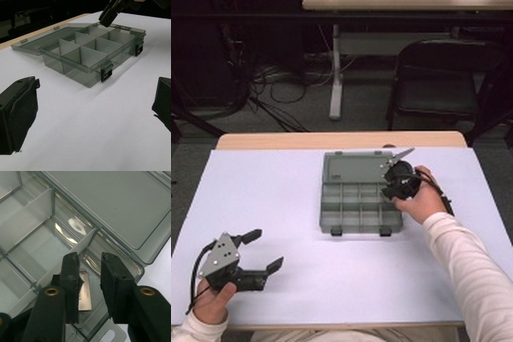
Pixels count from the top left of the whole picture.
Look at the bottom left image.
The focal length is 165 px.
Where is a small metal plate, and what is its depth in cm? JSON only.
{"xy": [85, 292], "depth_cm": 14.4}
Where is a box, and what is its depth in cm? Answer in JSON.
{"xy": [25, 222], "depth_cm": 13.9}
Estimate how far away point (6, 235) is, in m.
0.131
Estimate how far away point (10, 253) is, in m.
0.153
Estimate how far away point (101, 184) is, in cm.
18.5
